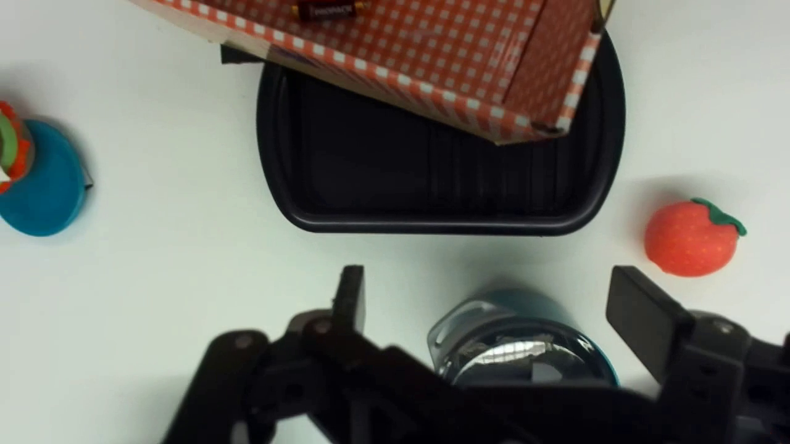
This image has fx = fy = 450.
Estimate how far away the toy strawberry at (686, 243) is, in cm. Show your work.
Physical size ~ 5.3 cm
Opposite edges: (667, 273), (712, 204)
Apparent size = sqrt((712 - 667)**2 + (273 - 204)**2) = 82 px
Distance from the camera = focal length * physical size / apparent size = 450 * 5.3 / 82 = 29.1 cm
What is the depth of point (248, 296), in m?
0.388
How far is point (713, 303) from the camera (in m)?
0.338
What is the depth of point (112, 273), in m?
0.403
